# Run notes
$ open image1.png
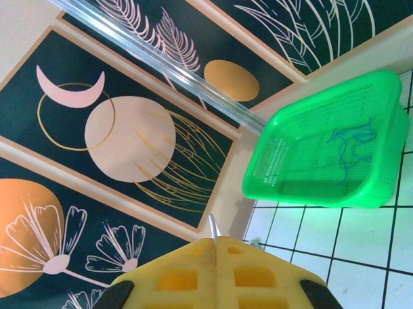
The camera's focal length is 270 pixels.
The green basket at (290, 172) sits 708 mm from the camera.
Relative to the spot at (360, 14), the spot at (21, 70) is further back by 190 mm.
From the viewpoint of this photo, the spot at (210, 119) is 869 mm away.
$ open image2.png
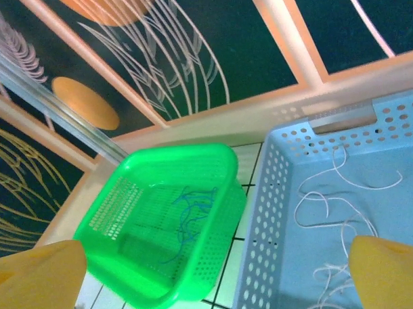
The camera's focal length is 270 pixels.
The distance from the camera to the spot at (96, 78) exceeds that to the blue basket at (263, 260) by 228 mm.
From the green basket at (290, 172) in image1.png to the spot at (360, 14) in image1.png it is 383 mm.
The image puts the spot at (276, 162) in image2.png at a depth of 404 mm.
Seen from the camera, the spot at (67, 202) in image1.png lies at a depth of 665 mm.
